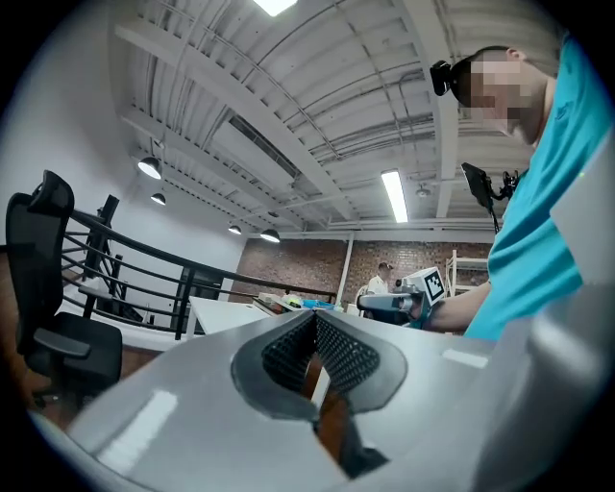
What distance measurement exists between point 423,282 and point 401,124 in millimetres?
2188

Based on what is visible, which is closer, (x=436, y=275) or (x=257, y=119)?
(x=436, y=275)

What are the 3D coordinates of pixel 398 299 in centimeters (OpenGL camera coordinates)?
(18.6, -12.6, -26.8)

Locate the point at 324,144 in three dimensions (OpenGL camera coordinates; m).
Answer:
(0.223, 1.527, -2.069)

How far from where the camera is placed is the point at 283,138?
1.962 metres

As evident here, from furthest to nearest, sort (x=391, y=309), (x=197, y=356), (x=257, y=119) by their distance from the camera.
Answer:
(x=257, y=119), (x=391, y=309), (x=197, y=356)

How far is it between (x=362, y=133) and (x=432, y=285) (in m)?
2.242

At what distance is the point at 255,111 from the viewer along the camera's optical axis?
1.593 m

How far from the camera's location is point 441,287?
28.8 centimetres

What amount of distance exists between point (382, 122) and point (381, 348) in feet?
7.758

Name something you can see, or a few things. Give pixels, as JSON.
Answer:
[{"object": "table", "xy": [226, 313]}, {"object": "chair", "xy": [43, 279]}]

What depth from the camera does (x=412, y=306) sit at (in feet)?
0.893

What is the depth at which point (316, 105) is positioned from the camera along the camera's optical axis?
1524 millimetres

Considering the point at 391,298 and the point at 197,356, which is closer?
the point at 197,356

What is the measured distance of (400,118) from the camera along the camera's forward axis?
135.5 cm

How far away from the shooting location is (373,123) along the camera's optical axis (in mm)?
1557

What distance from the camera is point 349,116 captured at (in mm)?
1568
